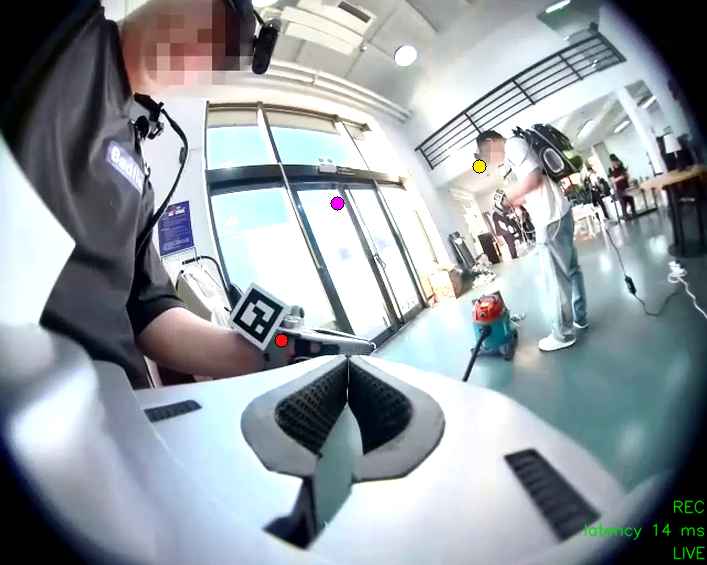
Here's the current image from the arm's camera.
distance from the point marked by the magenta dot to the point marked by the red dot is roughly 2.48 metres
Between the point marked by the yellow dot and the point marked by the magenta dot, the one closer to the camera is the point marked by the magenta dot.
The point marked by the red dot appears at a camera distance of 0.19 metres.
